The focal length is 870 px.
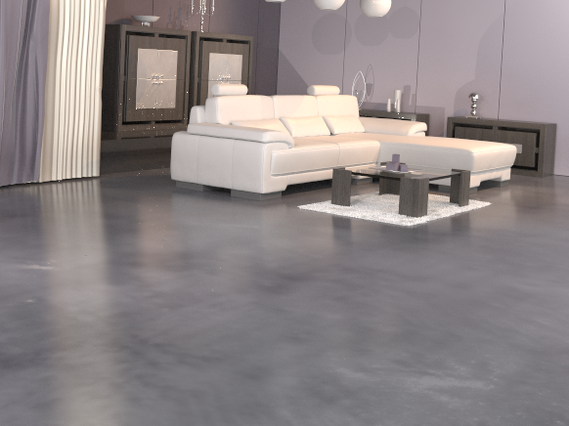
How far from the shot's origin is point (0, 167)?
6.35m

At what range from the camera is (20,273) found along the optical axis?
4.03 meters

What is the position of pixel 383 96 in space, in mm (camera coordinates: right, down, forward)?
(1207, -1422, 10579)

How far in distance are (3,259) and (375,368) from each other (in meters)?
2.09

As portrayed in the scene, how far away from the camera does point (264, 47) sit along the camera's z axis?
36.4ft

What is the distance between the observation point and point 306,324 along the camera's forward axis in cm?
353

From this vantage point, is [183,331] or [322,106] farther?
[322,106]

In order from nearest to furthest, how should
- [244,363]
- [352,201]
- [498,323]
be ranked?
[244,363] < [498,323] < [352,201]

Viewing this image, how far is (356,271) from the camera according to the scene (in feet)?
14.8

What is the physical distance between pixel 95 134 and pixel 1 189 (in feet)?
3.58

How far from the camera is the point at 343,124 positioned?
8.41 meters

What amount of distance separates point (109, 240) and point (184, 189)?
7.10 ft

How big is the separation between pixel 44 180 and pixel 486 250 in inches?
139

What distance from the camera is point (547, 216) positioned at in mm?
6674

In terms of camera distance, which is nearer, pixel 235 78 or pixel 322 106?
pixel 322 106

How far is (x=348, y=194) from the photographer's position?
647cm

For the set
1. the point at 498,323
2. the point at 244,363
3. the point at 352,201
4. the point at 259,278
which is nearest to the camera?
the point at 244,363

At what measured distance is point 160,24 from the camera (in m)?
9.39

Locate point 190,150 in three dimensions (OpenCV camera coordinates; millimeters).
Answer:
(-752, -493, 6882)

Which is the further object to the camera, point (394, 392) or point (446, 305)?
point (446, 305)

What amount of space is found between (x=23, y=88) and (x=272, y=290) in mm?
3394

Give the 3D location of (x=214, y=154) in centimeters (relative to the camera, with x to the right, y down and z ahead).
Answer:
(-55, -45, 675)

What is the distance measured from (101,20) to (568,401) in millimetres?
5326
